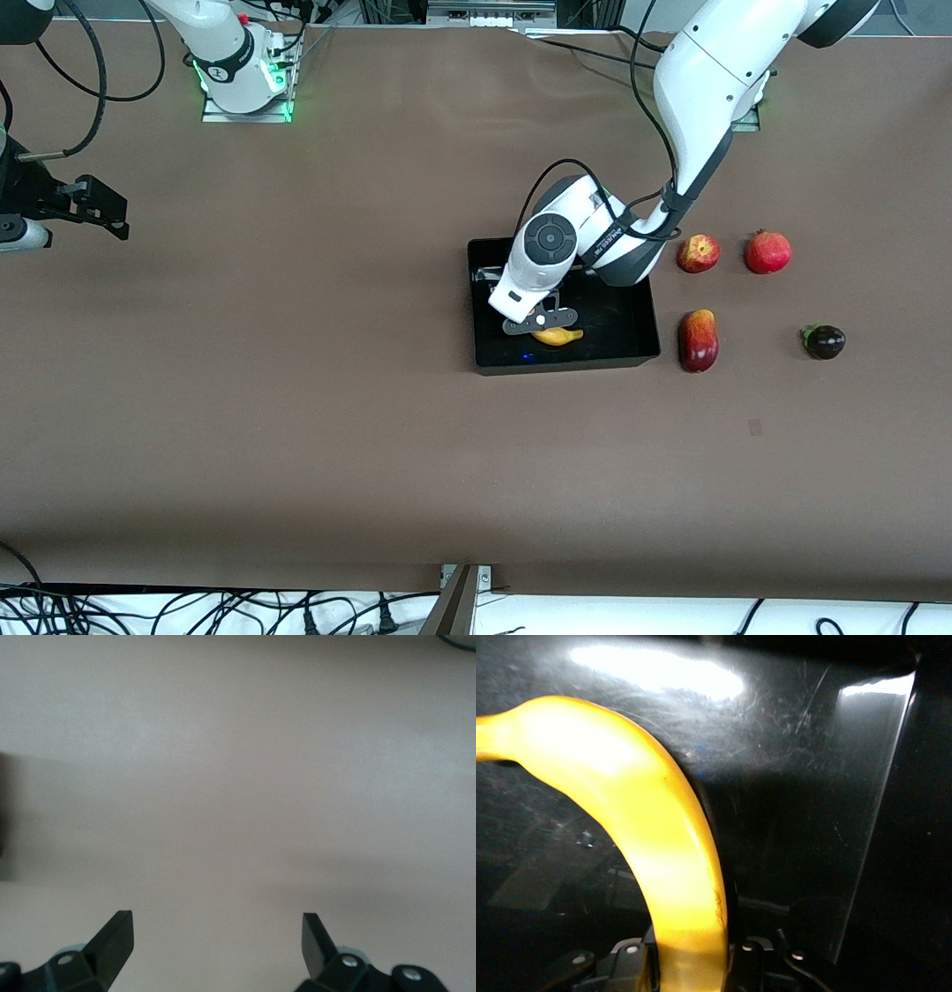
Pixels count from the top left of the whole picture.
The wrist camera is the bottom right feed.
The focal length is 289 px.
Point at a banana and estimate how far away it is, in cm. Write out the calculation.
Location: (648, 828)
Edges: (527, 701), (728, 951)
Apparent size = √((728 − 527)² + (951 − 701)²) = 321 px
Real size ≈ 12.3 cm
Depth = focal length × real size / apparent size = 289 × 12.3 / 321 = 11.1 cm
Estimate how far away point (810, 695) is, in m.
0.132
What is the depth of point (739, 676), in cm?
12.8
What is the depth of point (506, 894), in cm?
15.6
